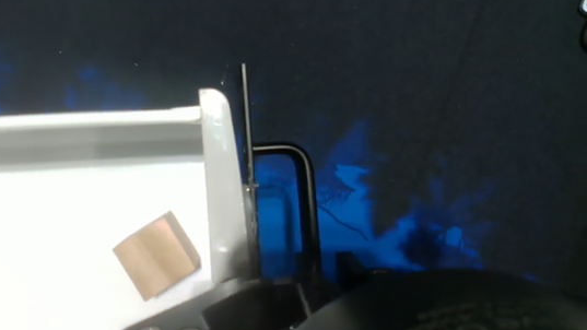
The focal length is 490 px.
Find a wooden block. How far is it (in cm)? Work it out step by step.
Pixel: (157, 255)
Opposite edges: (129, 274), (187, 238)
Apparent span = sqrt((187 - 129)^2 + (274 - 238)^2) = 68 px
Actual span: about 3.3 cm
Distance = focal length * actual span / apparent span = 490 * 3.3 / 68 = 23.8 cm
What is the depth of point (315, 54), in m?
0.374
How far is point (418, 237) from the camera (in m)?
0.370
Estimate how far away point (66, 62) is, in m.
0.372
